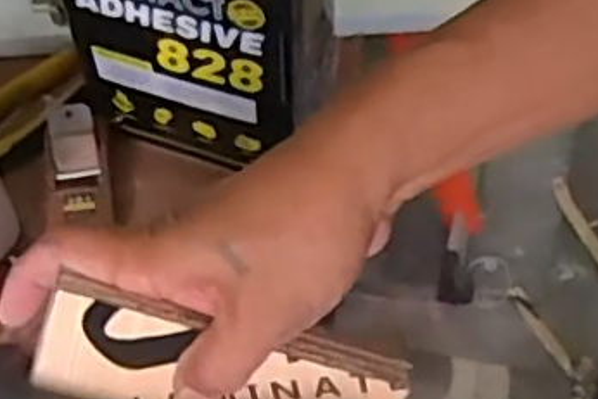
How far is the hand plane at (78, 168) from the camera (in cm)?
67.2
